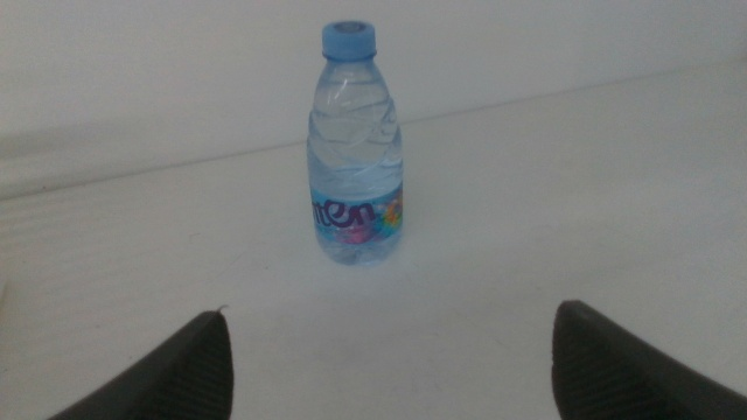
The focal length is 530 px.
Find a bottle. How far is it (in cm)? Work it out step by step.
Location: (354, 141)
Edges: (307, 142), (400, 142)
Size in the image = 400 - 307 = 93 px
Physical size ≈ 6.1 cm
Depth = focal length × physical size / size in the image = 530 × 6.1 / 93 = 34.8 cm
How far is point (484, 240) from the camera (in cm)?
42.2
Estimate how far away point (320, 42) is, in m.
0.50
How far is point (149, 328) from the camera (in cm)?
35.4
